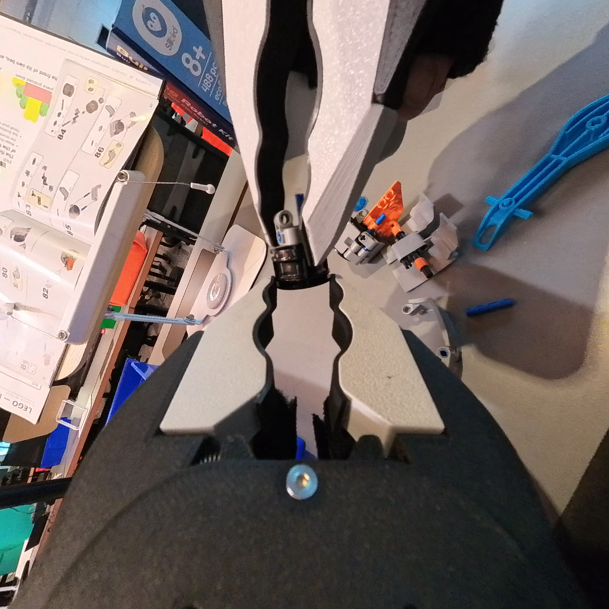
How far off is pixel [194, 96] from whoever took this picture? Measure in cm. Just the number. 30.6
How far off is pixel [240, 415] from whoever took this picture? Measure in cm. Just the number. 6.6
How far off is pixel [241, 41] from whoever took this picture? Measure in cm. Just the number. 9.2
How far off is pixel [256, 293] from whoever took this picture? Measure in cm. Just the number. 11.5
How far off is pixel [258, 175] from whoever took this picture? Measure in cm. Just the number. 11.1
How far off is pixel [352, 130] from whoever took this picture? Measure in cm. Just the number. 7.9
